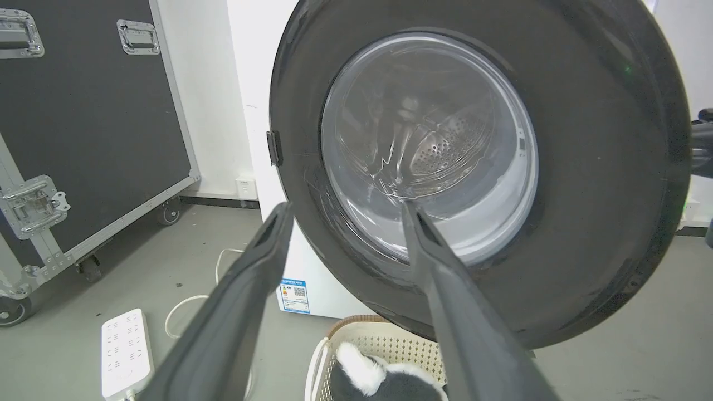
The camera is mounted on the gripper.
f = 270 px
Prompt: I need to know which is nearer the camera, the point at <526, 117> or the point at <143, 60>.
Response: The point at <526, 117>

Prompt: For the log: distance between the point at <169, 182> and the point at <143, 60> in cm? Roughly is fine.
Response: 45 centimeters

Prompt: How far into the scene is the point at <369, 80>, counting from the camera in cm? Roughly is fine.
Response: 44 centimeters

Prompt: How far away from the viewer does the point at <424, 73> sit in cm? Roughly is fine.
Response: 42 centimeters

